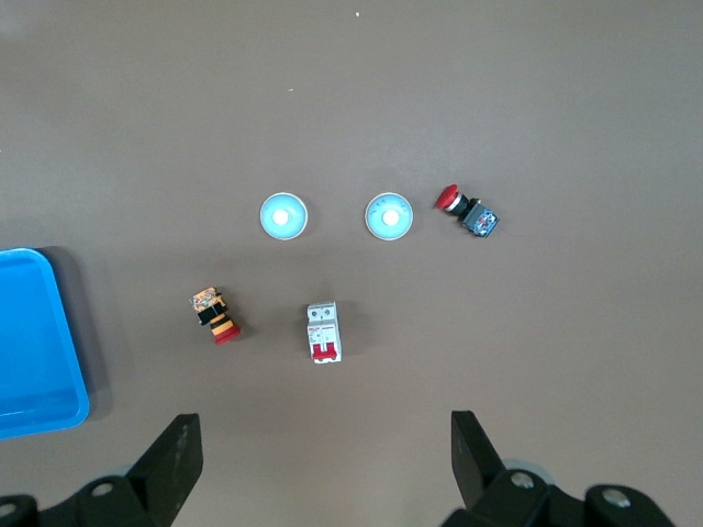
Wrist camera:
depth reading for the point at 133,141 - 0.570 meters
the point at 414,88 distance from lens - 0.556 meters
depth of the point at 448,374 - 0.619 meters
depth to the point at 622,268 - 0.591 meters
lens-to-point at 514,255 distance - 0.590 meters
